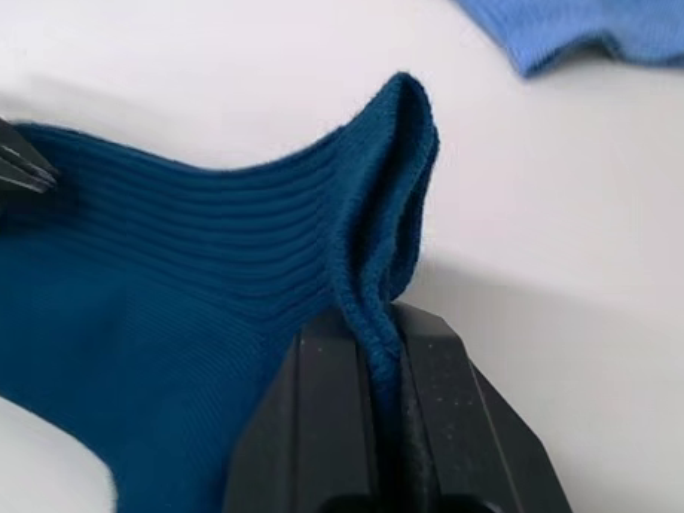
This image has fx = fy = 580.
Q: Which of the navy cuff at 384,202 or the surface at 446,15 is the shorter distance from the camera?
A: It looks like the navy cuff at 384,202 is nearer.
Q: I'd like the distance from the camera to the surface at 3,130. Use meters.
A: The depth is 0.156 meters.
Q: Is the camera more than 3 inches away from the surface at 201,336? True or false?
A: True
